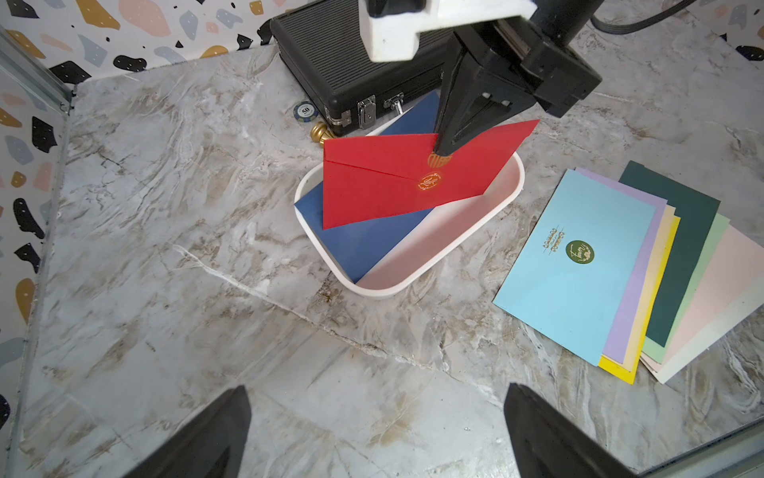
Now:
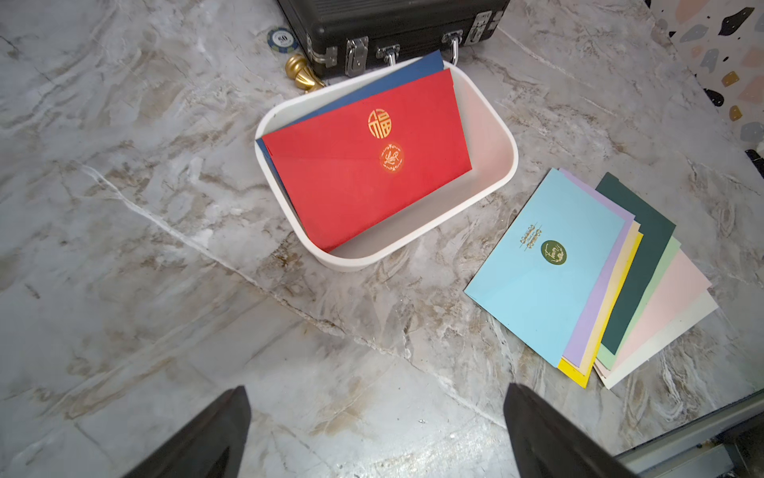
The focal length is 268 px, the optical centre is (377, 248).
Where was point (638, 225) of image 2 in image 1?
[672, 209]
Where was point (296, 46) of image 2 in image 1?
[317, 113]
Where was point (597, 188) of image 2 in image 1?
[620, 179]
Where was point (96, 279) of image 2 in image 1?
[190, 331]
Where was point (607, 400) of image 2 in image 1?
[664, 396]
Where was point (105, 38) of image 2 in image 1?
[178, 144]
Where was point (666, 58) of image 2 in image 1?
[684, 28]
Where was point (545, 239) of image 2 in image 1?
[569, 241]
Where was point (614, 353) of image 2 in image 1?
[663, 345]
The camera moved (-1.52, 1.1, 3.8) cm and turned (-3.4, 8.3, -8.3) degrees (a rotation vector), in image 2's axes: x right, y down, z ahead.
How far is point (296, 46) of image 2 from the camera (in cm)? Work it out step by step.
In image 1: (317, 113)
Lens distortion: small, but non-square pixels can throw off triangulation
Estimated depth ≈ 34.4 cm
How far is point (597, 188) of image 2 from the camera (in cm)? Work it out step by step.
In image 1: (620, 179)
Lens distortion: small
Corrected for the turn = (620, 179) rotated by (3.4, -8.3, 8.3) degrees = (567, 200)
Shift in x = 567 − 597 = -30 px
Pixels from centre = 567 − 377 = 190 px
Depth = (focal length × move right − pixels from centre × move ahead) / shift = (268 × (-1.52) − 190 × 3.8) / (-30) = (-407.36 − 722) / (-30) = -1129.36 / (-30) = 37.6 cm
